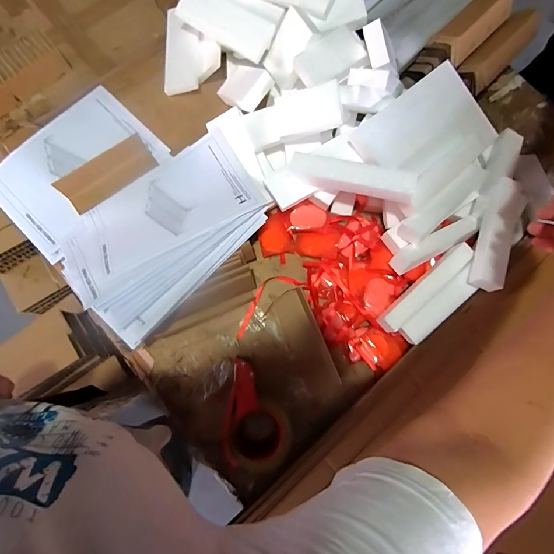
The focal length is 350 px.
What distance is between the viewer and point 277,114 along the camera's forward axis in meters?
0.615

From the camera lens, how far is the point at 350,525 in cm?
18.5

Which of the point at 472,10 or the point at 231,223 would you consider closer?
the point at 231,223

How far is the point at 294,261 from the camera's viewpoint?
2.124ft

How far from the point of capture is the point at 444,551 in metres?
0.185

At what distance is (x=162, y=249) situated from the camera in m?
0.559

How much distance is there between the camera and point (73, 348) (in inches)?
28.69

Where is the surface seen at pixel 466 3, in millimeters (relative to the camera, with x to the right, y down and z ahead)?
(369, -534, 677)

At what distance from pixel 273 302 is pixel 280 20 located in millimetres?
511

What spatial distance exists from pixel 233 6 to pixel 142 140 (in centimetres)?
31.0

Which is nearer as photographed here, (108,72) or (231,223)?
(231,223)

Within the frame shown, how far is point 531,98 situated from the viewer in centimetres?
76.9

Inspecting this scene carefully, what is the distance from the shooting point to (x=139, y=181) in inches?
26.11

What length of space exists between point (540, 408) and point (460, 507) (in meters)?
0.096

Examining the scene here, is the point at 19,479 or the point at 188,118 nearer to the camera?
the point at 19,479

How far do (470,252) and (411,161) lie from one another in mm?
183

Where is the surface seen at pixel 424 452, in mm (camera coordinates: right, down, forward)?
(97, 116, 229)

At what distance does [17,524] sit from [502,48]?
0.910m

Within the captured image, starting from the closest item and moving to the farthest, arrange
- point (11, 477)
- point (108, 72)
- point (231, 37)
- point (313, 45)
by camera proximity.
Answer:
point (11, 477) < point (313, 45) < point (231, 37) < point (108, 72)

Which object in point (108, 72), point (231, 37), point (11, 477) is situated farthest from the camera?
point (108, 72)

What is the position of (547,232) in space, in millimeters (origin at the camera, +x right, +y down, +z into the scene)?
(325, -54, 416)

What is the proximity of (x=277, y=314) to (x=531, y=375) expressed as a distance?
0.421 meters

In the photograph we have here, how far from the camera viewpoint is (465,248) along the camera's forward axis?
0.586 m
